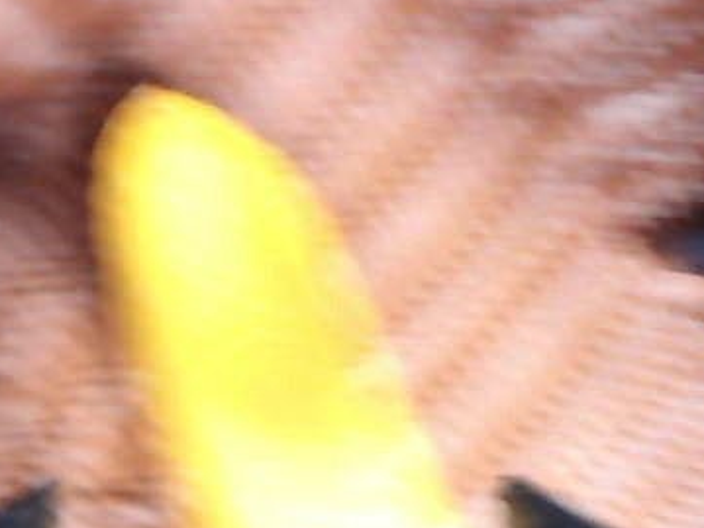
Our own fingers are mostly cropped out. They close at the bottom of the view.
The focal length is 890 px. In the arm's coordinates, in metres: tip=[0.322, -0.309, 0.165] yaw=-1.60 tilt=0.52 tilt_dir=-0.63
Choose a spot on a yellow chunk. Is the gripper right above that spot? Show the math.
Yellow chunk: at (285, 487)
Spot straight below the gripper: (212, 482)
Offset right in the image ~ 0.014 m
Offset up in the image ~ -0.002 m
Image right, in the arm's axes = (cos(yaw), sin(yaw)) = (cos(-1.60), sin(-1.60)) = (-0.029, -1.000)
Image up, in the arm's axes = (-sin(yaw), cos(yaw)) = (1.000, -0.029)
Move = offset right * image right + offset up * image up = 0.014 * (-0.029, -1.000) + (-0.002) * (1.000, -0.029) = (-0.002, -0.014) m
Goal = tip + move = (0.322, -0.309) + (-0.002, -0.014) = (0.320, -0.323) m
Length of the move = sqrt((-0.002)**2 + (-0.014)**2) = 0.014 m
Lined up (within 0.02 m)? 0.014 < 0.02, so yes
